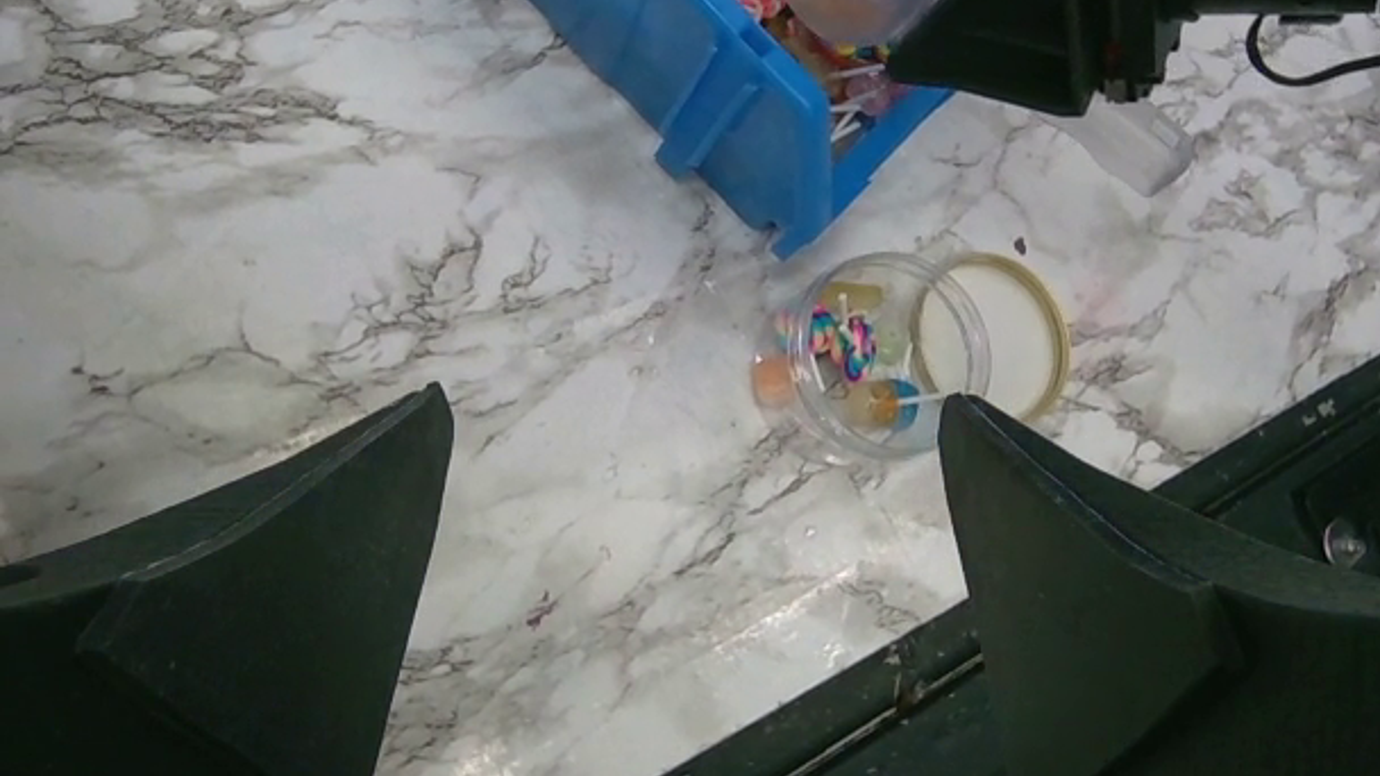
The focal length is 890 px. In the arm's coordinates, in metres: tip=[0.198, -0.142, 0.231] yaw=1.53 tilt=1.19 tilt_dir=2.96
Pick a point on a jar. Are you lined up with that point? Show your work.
Jar: pixel (840, 375)
Spot straight below the gripper: (534, 502)
Error right in the image ≈ 0.127 m
Error up in the image ≈ 0.056 m
Image right, in the arm's axes = (cos(yaw), sin(yaw)) = (cos(1.53), sin(1.53)) = (0.041, 0.999)
Image up, in the arm's axes = (-sin(yaw), cos(yaw)) = (-0.999, 0.041)
Move = error right × image right + error up × image up = 0.127 × (0.041, 0.999) + 0.056 × (-0.999, 0.041) = (-0.051, 0.129) m
New position = tip + move = (0.198, -0.142) + (-0.051, 0.129) = (0.147, -0.013) m
Length of the move = √((-0.051)² + 0.129²) = 0.139 m
Lined up (within 0.02 m)? 0.139 ≥ 0.02, so no
